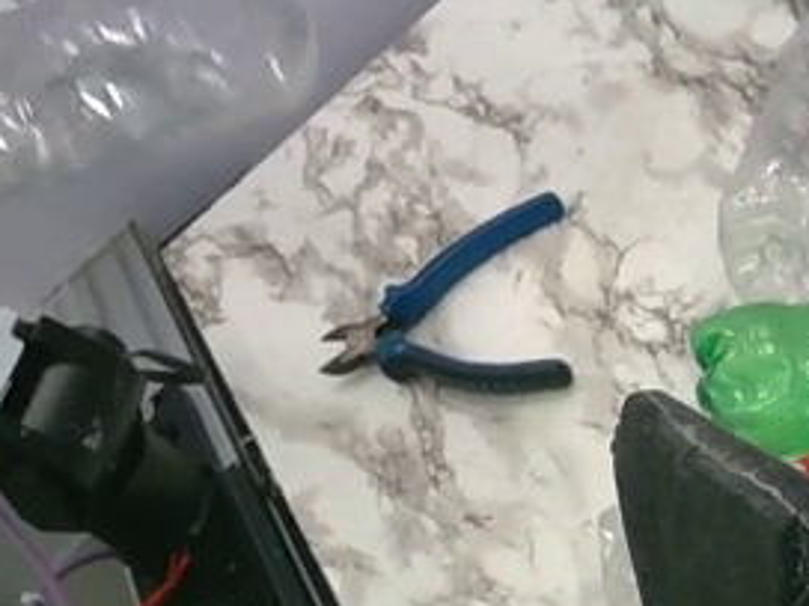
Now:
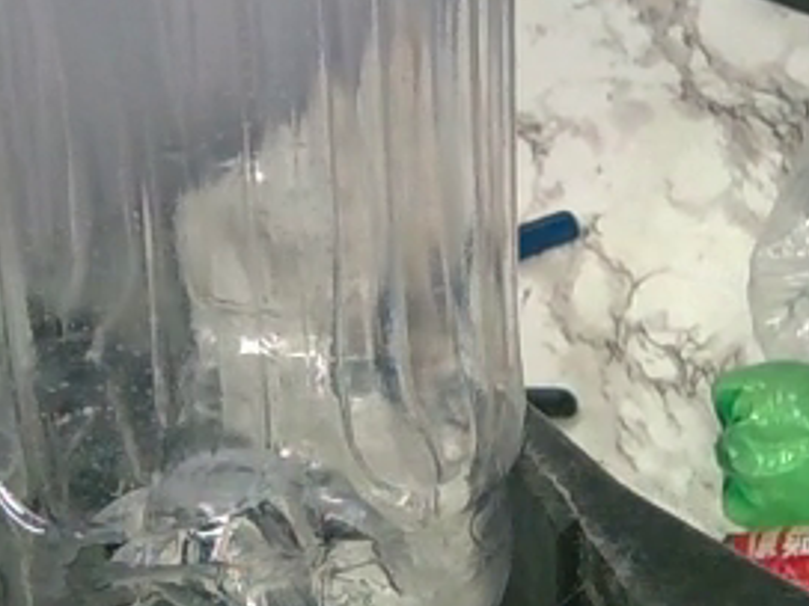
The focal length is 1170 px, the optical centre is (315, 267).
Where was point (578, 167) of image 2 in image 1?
[560, 151]
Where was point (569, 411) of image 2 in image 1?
[566, 381]
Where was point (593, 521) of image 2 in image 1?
on the gripper
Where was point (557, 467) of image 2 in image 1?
on the gripper
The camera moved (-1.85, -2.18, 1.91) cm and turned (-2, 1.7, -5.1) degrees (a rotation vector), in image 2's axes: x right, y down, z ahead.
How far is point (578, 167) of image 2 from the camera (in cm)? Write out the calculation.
Match in image 1: (560, 151)
Lens distortion: small
With the camera's turn undone = (560, 151) rotated by (2, -1.7, 5.1) degrees = (536, 131)
Shift in x = 536 - 578 = -42 px
Pixels from centre = 536 - 315 = 221 px
Depth = (focal length * move right - pixels from centre * move ahead) / shift = (1170 * (-1.85) - 221 * 1.91) / (-42) = (-2164.5 - 422.11) / (-42) = -2586.61 / (-42) = 61.6 cm
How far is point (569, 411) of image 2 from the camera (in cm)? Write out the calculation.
Match in image 1: (566, 381)
Lens distortion: small
With the camera's turn undone = (566, 381) rotated by (2, -1.7, 5.1) degrees = (520, 360)
Shift in y = 360 - 411 = -51 px
Pixels from centre = 360 - 267 = 93 px
Depth = (focal length * move down - pixels from centre * move ahead) / shift = (1170 * (-2.18) - 93 * 1.91) / (-51) = (-2550.6 - 177.63) / (-51) = -2728.23 / (-51) = 53.5 cm
